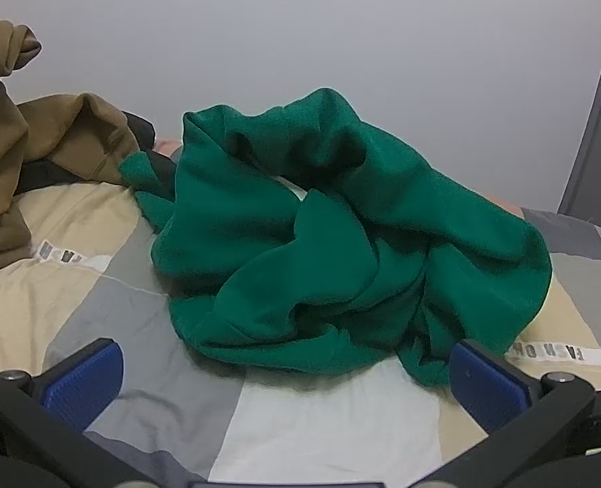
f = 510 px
What depth would a depth sensor at the camera report for the spot at pixel <110, 226> in millimeters? Number only.
Answer:
585
Distance of the spot at pixel <410, 70> from the lens in millimeters? Number only.
Answer:
1659
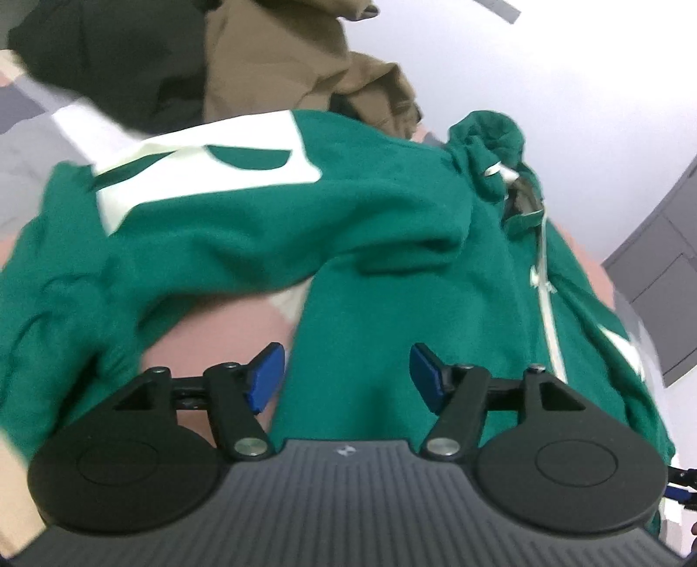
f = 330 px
What depth would a depth sensor at the camera report for the spot at pixel <247, 152> in millimeters? Number only.
Answer:
249
Distance of the spot at pixel <452, 68> from the lens in millimeters? Number only.
Answer:
1255
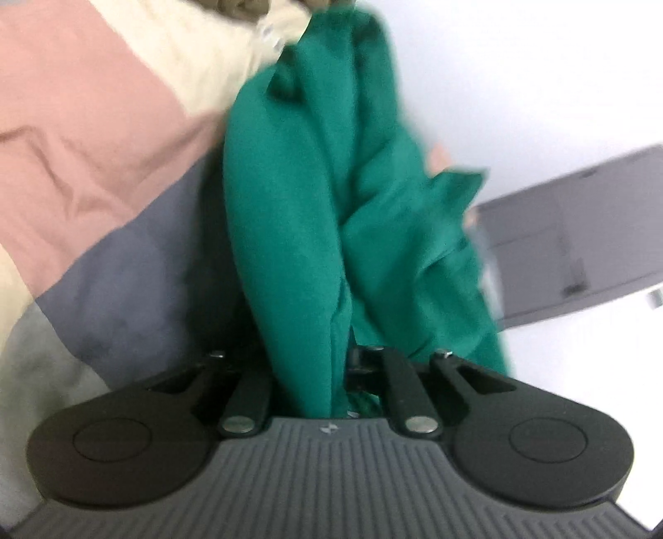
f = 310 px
What depth would a depth sensor at the camera report for the spot at pixel <224, 448> in millimeters? Number only.
Answer:
51
Distance of the spot at pixel <557, 388> from the lens in millimeters? Number only.
Answer:
925
